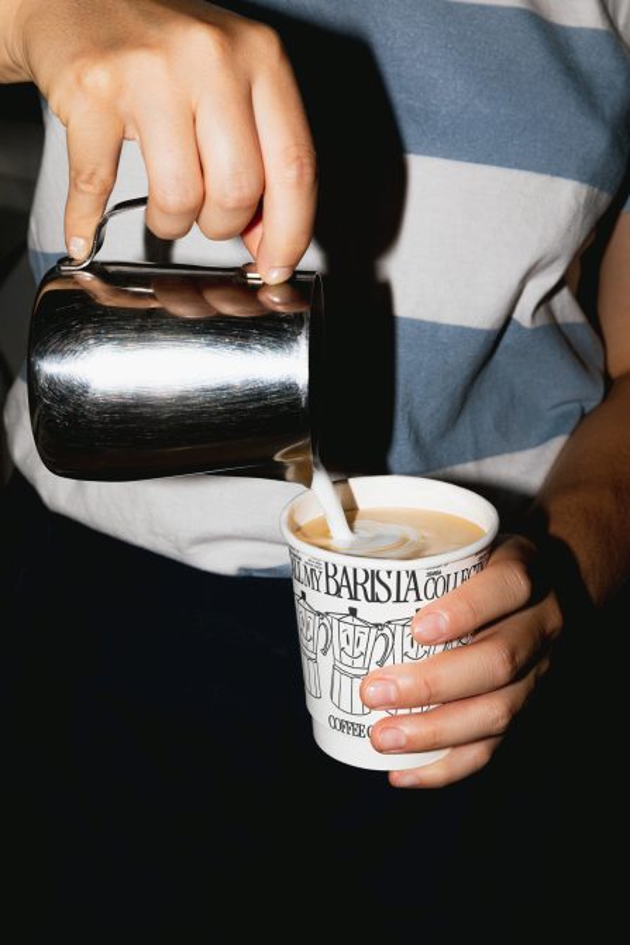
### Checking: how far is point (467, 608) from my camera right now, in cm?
Around 53.8 cm.

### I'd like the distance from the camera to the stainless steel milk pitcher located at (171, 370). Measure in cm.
Roughly 50.5 cm from the viewpoint.

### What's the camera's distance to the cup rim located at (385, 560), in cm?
The cup rim located at (385, 560) sits about 52.5 cm away.

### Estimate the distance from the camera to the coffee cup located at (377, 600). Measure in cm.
Its depth is about 53.2 cm.

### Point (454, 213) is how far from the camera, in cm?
Maybe 67.4 cm.

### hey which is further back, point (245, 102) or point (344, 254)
Point (344, 254) is deeper.

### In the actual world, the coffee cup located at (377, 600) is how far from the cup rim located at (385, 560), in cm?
Roughly 1.7 cm in a straight line.

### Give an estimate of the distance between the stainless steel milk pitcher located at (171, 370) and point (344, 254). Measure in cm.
Best guess: 19.1 cm.

